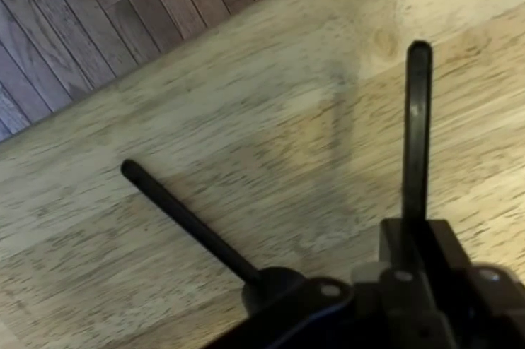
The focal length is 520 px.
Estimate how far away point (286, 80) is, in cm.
21.2
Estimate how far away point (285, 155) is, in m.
0.225
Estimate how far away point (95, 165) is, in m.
0.226
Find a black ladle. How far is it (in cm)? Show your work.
Location: (417, 133)
Edge pixels: (413, 223), (420, 40)
Apparent size = √((420 − 413)² + (223 − 40)²) = 183 px
Real size ≈ 5.7 cm
Depth = focal length × real size ÷ apparent size = 520 × 5.7 ÷ 183 = 16.2 cm
